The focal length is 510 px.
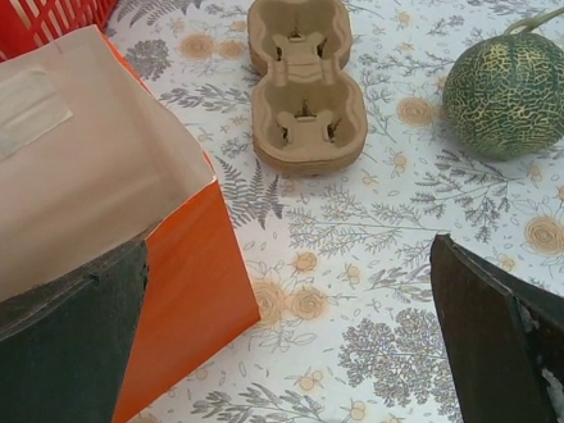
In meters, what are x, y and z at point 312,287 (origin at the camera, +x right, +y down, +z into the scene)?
(0.028, 0.069, 0.462)

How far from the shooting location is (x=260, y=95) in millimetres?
475

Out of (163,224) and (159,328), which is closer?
(163,224)

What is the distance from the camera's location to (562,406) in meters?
0.078

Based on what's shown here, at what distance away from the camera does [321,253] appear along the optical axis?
47.6 cm

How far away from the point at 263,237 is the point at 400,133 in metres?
0.185

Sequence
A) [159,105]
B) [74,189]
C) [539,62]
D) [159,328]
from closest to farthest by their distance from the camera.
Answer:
[159,105] → [159,328] → [74,189] → [539,62]

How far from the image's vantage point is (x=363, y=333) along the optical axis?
0.445m

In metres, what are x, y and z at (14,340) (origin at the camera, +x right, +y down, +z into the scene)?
(-0.042, 0.020, 0.081)

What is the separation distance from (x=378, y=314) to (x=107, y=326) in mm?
362

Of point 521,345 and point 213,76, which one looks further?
point 213,76

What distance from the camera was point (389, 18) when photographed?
1.965ft

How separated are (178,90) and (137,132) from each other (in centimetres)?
24.6

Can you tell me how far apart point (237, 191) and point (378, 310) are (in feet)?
0.582

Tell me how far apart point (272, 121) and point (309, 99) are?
5.4cm

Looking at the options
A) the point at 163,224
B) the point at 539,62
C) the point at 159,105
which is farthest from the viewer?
the point at 539,62

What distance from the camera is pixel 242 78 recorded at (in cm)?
56.3

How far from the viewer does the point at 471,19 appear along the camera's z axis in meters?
0.596

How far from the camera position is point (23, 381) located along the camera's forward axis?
84 millimetres

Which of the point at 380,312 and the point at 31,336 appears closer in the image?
the point at 31,336

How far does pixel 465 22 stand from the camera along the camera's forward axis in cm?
59.5

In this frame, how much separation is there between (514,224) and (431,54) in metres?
0.222

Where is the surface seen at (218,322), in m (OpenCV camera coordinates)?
(-0.045, 0.079, 0.368)
